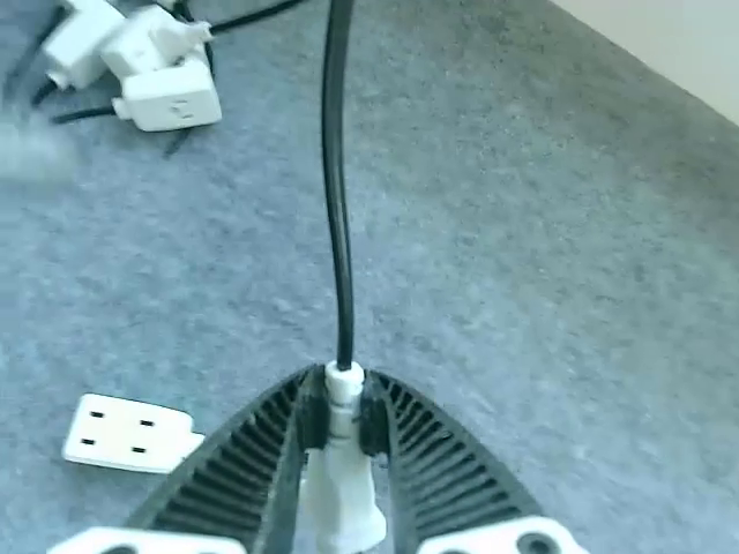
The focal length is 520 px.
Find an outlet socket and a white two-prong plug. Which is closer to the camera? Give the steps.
Outlet socket: at (125, 433), depth ≈ 23.4 cm
White two-prong plug: at (337, 486), depth ≈ 12.4 cm
Depths: 12.4 < 23.4
Closer: white two-prong plug
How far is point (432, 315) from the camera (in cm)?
29.5
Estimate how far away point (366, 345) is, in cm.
28.3
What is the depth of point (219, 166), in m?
0.312
